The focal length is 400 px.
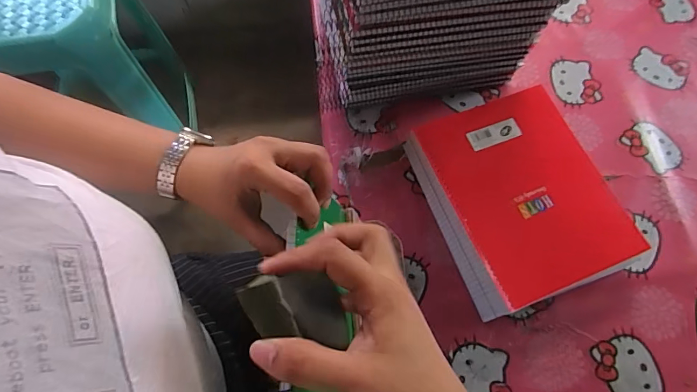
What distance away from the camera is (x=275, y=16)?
128.9cm

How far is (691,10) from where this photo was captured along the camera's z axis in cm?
66.8

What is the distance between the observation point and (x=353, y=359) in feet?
0.661

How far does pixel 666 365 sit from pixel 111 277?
1.902ft

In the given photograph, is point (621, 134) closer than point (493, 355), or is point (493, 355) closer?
point (493, 355)

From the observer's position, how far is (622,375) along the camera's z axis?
466 mm

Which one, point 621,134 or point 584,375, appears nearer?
point 584,375

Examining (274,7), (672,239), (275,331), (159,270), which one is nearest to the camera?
(275,331)

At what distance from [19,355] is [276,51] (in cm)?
129.0

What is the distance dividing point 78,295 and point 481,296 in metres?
0.403

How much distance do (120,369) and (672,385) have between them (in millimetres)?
565

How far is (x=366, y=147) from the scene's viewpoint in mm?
551

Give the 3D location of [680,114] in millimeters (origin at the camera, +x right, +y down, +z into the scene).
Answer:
(489, -119, 596)

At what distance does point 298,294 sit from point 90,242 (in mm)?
127

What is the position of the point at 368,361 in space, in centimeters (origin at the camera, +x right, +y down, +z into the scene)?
(1.0, 8.2, 20.2)

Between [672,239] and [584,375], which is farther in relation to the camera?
[672,239]

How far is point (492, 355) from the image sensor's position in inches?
18.47

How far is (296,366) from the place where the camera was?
0.198 m

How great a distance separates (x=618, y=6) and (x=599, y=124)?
9.52 inches

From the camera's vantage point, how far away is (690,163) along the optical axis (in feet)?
1.853

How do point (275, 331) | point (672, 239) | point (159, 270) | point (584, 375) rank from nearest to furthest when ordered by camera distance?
point (275, 331) → point (159, 270) → point (584, 375) → point (672, 239)

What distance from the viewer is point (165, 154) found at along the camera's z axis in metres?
0.336

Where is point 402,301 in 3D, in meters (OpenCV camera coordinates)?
(0.030, 0.059, 0.226)
